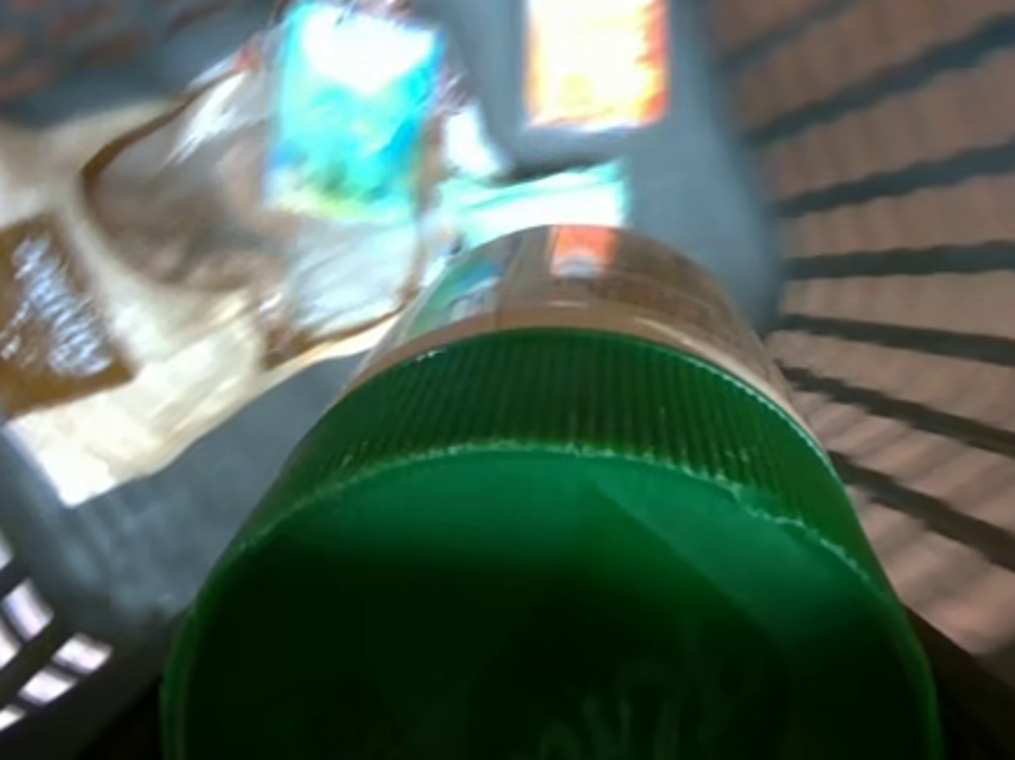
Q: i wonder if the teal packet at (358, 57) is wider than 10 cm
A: no
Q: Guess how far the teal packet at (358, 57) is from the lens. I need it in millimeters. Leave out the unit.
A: 269
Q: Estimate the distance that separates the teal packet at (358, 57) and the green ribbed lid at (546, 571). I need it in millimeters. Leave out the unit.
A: 245
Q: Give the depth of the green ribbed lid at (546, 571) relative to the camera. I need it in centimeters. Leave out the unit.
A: 6.8
